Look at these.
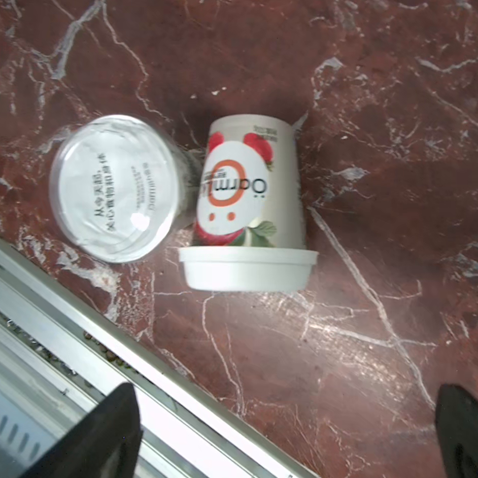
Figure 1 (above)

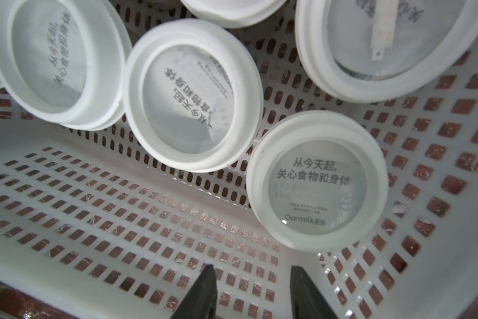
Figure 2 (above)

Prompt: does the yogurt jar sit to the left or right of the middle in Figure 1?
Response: left

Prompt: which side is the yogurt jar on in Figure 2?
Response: right

